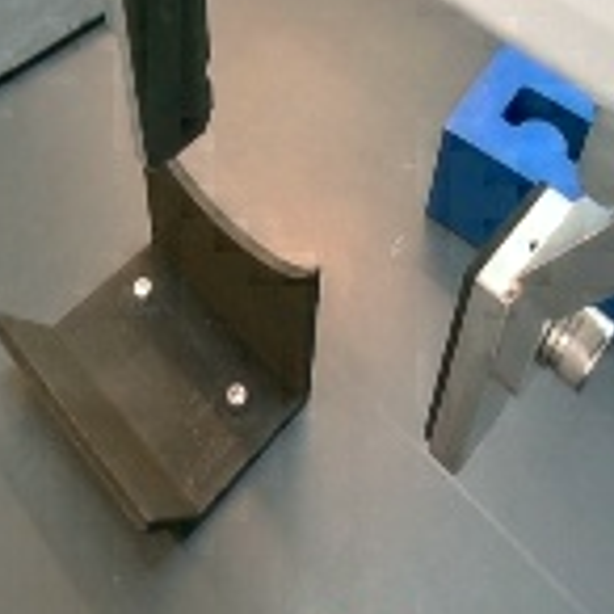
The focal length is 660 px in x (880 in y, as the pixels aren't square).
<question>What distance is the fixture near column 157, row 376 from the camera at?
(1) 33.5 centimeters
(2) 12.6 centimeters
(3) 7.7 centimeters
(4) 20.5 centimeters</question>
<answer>1</answer>
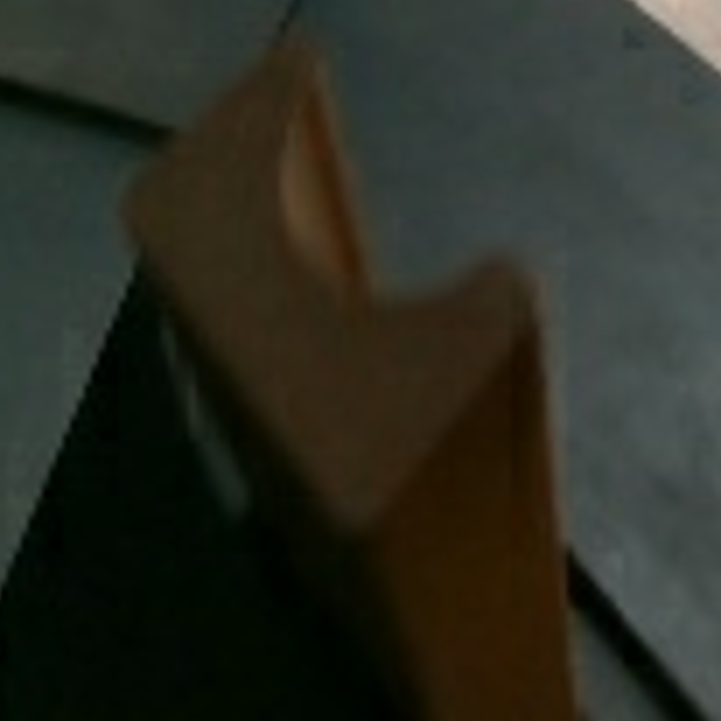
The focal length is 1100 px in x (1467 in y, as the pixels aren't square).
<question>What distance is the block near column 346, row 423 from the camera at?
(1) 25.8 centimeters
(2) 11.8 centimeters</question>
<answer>2</answer>
